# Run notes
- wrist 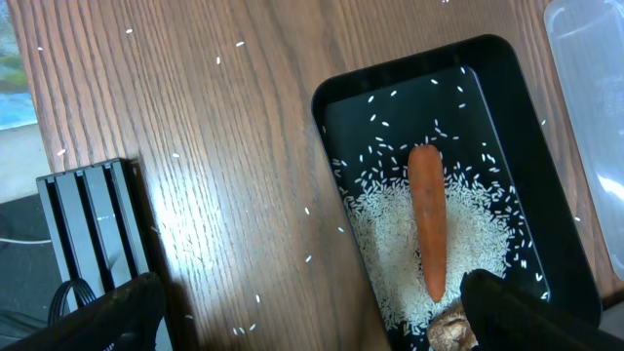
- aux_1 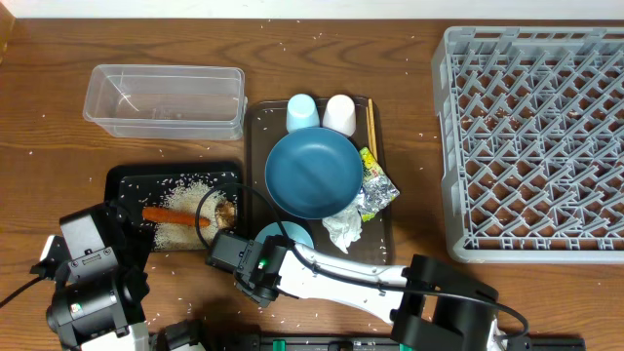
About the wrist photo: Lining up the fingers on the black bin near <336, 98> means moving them 20 millimeters right and 13 millimeters up.
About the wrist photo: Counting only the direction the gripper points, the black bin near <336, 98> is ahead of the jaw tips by 205 millimeters.
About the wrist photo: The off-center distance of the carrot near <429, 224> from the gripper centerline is 95 millimeters right.
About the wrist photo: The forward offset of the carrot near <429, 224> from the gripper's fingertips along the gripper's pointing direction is 145 millimeters.
